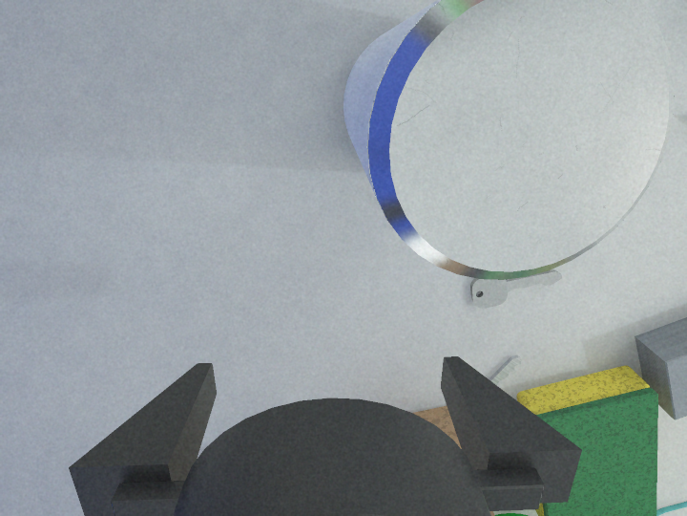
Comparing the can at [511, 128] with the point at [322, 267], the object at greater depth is the point at [322, 267].
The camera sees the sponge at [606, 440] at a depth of 254 mm.
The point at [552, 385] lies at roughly 266 mm from the camera.
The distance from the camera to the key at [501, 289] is 239 mm.
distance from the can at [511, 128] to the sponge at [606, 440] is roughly 242 mm
